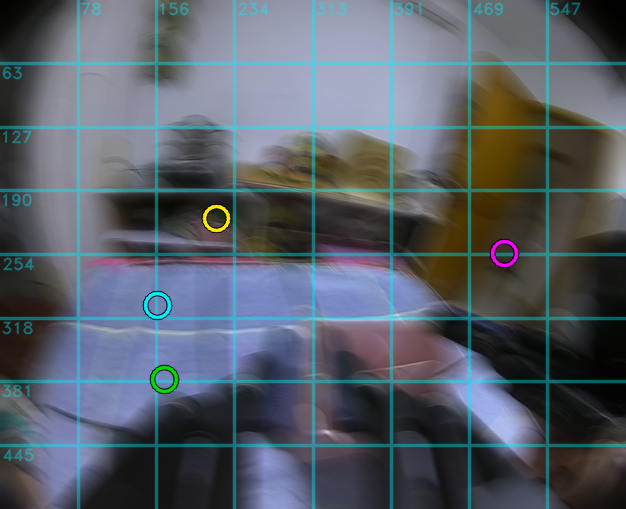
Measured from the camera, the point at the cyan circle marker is 337 millimeters away.
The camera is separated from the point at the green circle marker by 245 millimeters.
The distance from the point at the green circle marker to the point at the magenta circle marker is 4236 millimeters.
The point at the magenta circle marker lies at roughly 2904 millimeters from the camera.
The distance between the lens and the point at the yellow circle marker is 1029 millimeters.
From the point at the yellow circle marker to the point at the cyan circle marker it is 778 millimeters.
